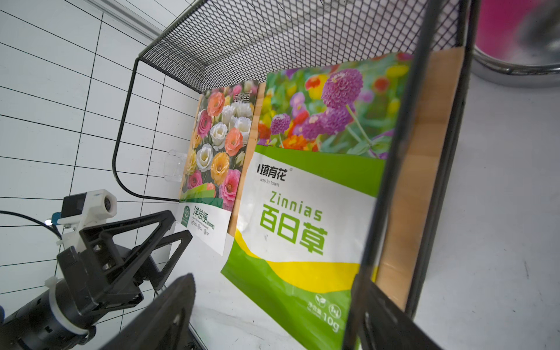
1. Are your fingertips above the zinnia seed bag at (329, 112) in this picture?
no
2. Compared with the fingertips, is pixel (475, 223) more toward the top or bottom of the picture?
top
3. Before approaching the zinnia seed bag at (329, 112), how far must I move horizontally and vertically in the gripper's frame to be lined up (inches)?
right by 1.5 inches / up by 2.5 inches
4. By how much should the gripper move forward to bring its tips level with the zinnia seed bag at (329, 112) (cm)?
roughly 8.1 centimeters
